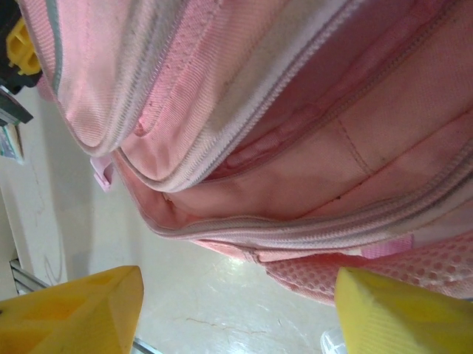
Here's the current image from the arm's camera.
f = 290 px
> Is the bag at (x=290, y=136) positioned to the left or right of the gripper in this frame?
right
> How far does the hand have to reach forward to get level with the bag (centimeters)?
5.9
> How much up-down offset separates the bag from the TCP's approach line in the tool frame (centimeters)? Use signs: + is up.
2.9
